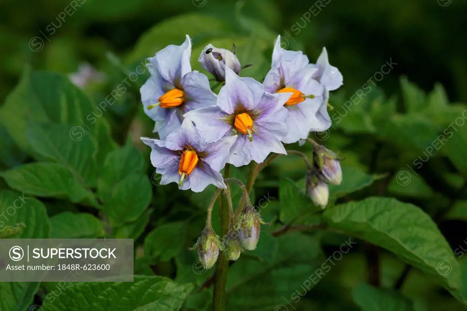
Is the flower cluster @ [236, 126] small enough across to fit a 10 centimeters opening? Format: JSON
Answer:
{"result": true}
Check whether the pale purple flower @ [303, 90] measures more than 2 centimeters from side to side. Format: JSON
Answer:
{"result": true}
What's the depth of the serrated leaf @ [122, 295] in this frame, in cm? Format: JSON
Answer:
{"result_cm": 23.2}
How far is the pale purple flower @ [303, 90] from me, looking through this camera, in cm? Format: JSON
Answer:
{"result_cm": 24.1}
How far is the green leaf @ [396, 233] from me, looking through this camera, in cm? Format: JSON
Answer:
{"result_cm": 25.7}
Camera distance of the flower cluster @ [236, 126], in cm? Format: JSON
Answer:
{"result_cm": 22.7}
